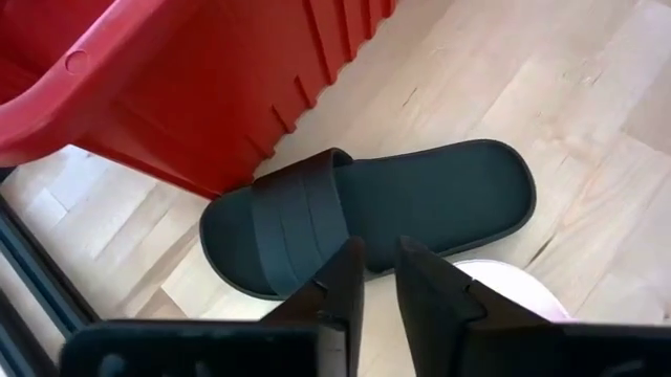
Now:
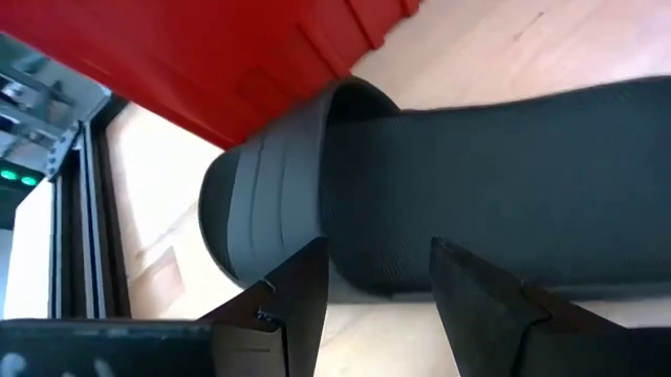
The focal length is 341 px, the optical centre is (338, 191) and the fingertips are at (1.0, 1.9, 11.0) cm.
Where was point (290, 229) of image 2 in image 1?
[326, 242]
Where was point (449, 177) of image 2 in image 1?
[394, 200]
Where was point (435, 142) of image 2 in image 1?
[381, 179]
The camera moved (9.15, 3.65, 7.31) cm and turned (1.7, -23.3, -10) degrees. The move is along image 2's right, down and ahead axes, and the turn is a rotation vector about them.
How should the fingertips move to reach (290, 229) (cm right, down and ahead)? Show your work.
In image 1: (326, 242)
Lens distortion: small
Corrected for the turn = (326, 242) rotated by (-1.7, 23.3, 10) degrees = (460, 266)
Parallax in x = 460 - 290 = 170 px
Pixels from centre = 460 - 338 = 122 px
Depth = (focal length · move right - pixels from centre · move ahead) / parallax = (341 · 9.15 - 122 · 7.31) / 170 = (3120.15 - 891.82) / 170 = 2228.33 / 170 = 13.1 cm
Right of the camera = (x - centre x) · depth / focal length = (290 - 338) · 13.1 / 341 = -1.8 cm
Down from the camera = (y - centre y) · depth / focal length = (229 - 191) · 13.1 / 341 = 1.5 cm
From the fingertips = (right, down, depth) - fingertips = (-1.8, 1.5, 13.1) - (1.0, 1.9, 11.0) = (-2.8, -0.4, 2.1) cm
Would the fingertips close on that exact spot? no
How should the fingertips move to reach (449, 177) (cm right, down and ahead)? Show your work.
In image 1: (394, 200)
Lens distortion: small
Corrected for the turn = (394, 200) rotated by (-1.7, 23.3, 10) degrees = (552, 237)
Parallax in x = 552 - 449 = 103 px
Pixels from centre = 552 - 338 = 214 px
Depth = (focal length · move right - pixels from centre · move ahead) / parallax = (341 · 9.15 - 214 · 7.31) / 103 = (3120.15 - 1564.34) / 103 = 1555.81 / 103 = 15.1 cm
Right of the camera = (x - centre x) · depth / focal length = (449 - 338) · 15.1 / 341 = 4.9 cm
Down from the camera = (y - centre y) · depth / focal length = (177 - 191) · 15.1 / 341 = -0.6 cm
From the fingertips = (right, down, depth) - fingertips = (4.9, -0.6, 15.1) - (1.0, 1.9, 11.0) = (3.9, -2.5, 4.1) cm
Would the fingertips close on that exact spot? no
